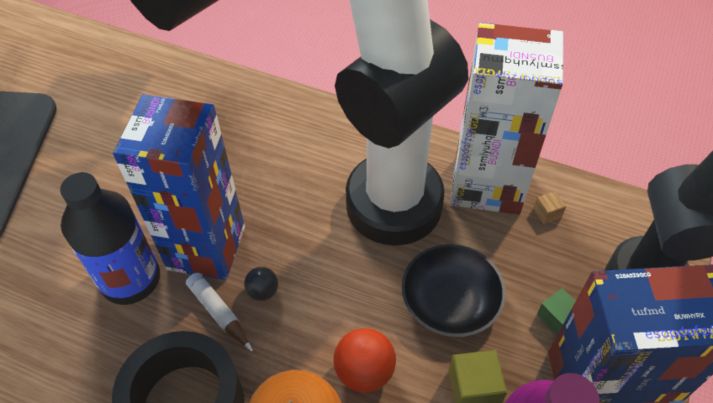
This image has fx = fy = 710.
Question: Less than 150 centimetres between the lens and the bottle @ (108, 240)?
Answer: yes

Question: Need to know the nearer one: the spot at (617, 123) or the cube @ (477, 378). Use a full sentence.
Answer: In the comparison between the spot at (617, 123) and the cube @ (477, 378), the closer to the camera is the cube @ (477, 378).

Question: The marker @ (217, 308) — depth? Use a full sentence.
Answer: From the viewpoint of this photo, the marker @ (217, 308) is 68.2 centimetres away.

